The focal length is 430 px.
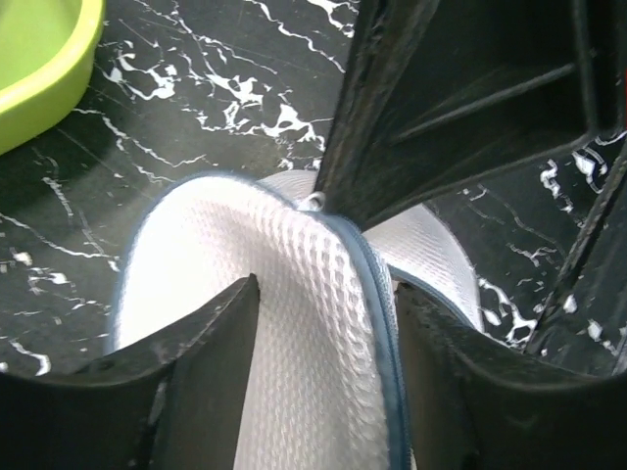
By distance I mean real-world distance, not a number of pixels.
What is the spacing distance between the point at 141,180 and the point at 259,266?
0.534ft

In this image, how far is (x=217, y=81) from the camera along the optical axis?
11.29 inches

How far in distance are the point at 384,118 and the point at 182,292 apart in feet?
0.340

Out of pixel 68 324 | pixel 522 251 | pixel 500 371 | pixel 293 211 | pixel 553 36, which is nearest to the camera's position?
pixel 500 371

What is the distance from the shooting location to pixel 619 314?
1.095 feet

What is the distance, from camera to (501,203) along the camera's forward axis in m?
0.324

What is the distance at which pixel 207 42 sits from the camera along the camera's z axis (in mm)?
290

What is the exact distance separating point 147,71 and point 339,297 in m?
0.237

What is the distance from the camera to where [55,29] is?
26.3 centimetres

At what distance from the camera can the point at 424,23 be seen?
9.3 cm

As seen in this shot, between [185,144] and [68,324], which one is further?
[185,144]

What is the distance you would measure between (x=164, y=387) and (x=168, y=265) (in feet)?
0.340

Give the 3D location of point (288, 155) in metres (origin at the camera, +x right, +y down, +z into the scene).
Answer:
(-0.017, -0.054, 0.290)

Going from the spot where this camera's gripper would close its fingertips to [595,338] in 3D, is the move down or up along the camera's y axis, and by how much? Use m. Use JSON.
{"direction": "down", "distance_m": 0.062}

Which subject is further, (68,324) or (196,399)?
(68,324)

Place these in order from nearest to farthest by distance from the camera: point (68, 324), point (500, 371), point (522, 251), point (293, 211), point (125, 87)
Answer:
1. point (500, 371)
2. point (293, 211)
3. point (68, 324)
4. point (125, 87)
5. point (522, 251)

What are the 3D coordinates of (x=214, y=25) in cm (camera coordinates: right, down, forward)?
(-6.8, -14.4, 29.3)

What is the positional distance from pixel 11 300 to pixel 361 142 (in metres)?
0.226

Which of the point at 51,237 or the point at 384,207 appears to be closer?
the point at 384,207

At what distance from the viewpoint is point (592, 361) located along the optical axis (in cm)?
32.1

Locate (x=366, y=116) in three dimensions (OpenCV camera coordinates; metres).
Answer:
(0.014, -0.031, 0.109)

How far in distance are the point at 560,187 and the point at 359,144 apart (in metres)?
0.299

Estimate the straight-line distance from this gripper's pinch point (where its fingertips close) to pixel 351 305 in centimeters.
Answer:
4.3

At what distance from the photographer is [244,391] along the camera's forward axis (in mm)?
135

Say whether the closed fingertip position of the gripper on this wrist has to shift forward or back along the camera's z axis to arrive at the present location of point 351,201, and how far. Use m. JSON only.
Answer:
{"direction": "back", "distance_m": 0.027}

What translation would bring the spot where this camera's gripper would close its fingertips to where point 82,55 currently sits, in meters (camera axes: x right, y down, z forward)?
(-0.107, -0.101, 0.044)

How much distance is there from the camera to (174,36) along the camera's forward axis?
285 millimetres
